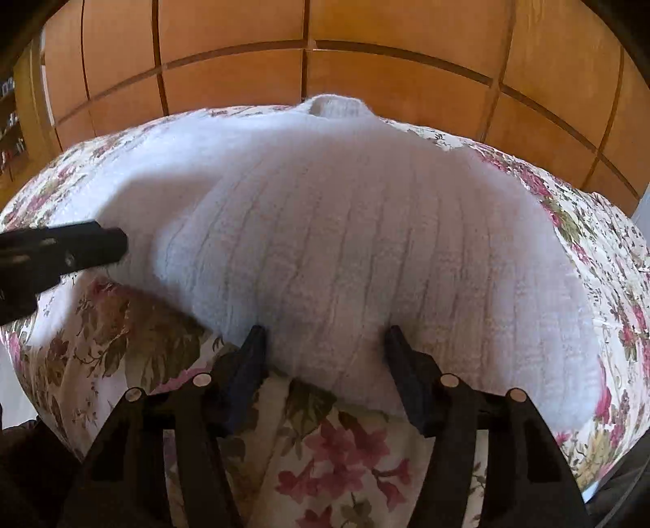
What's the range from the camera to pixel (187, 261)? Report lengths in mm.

112 mm.

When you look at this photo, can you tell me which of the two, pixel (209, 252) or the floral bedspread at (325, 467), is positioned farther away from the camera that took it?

Pixel (209, 252).

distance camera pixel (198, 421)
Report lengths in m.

0.051 m.

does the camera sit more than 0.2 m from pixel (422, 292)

No.

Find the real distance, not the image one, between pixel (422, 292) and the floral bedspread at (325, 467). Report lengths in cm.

9.7 cm.

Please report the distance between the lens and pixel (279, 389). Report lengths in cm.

10.6 cm.

